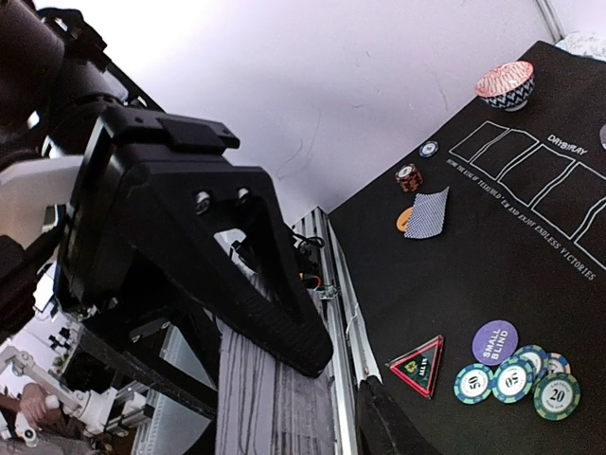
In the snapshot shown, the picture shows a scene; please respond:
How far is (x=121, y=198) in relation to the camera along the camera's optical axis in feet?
0.261

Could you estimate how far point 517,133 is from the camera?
1.338ft

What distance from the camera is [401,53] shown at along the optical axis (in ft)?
1.837

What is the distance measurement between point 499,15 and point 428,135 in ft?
1.084

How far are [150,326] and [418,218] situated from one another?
40.4 cm

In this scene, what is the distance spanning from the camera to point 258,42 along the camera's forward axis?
54.4 cm

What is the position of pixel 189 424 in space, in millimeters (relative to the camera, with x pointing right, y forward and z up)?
(-208, 483, -359)

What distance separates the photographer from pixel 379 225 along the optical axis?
51.7cm

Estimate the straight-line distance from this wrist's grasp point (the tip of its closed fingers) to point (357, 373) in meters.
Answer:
0.300

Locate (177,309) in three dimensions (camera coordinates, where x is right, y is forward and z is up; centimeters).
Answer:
(-6.0, 14.1, -3.9)

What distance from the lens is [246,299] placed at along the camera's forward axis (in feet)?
0.288

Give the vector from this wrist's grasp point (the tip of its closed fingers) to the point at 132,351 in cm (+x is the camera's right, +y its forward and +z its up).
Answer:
(-7.0, 1.5, 0.3)

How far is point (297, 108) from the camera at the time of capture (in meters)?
0.615

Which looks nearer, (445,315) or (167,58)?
(445,315)

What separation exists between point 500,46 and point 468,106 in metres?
0.187

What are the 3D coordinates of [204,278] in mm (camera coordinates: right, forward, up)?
(-27, 84, -14)

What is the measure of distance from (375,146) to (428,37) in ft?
0.857

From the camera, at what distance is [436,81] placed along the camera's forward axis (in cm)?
58.7

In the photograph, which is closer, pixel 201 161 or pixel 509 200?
pixel 201 161

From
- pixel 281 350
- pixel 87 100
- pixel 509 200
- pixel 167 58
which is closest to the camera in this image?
pixel 281 350

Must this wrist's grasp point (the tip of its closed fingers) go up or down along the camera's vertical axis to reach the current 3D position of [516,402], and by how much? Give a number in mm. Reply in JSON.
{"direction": "down", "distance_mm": 94}

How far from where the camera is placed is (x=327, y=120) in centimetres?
62.9

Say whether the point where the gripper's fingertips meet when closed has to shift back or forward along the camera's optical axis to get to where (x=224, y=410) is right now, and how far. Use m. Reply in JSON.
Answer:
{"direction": "back", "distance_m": 0.019}

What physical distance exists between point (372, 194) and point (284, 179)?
204 millimetres

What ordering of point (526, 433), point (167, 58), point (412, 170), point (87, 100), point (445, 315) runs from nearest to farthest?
point (87, 100), point (526, 433), point (445, 315), point (412, 170), point (167, 58)

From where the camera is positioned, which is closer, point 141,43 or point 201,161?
point 201,161

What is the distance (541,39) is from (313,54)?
54.1cm
